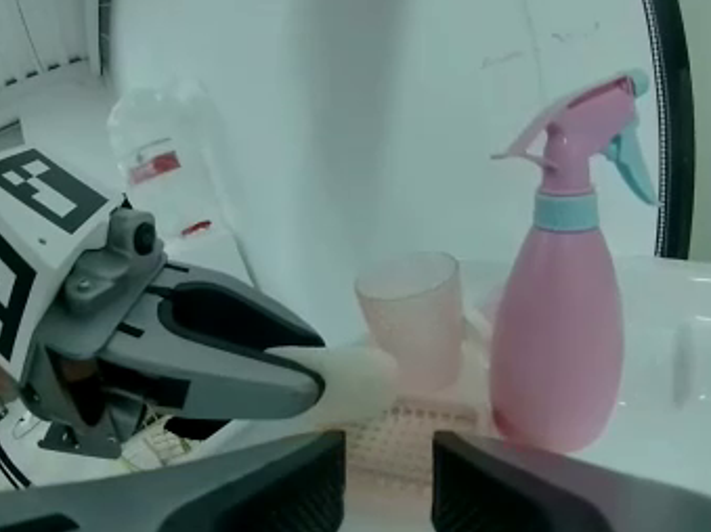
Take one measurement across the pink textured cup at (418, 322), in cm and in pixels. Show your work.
True span ~ 6.7 cm
Endpoints: (371, 326), (463, 319)
Span in pixels = sqrt((463 - 371)**2 + (326 - 319)**2) = 92 px
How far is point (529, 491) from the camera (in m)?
0.06
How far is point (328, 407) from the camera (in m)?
0.16
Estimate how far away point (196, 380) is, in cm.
11.4
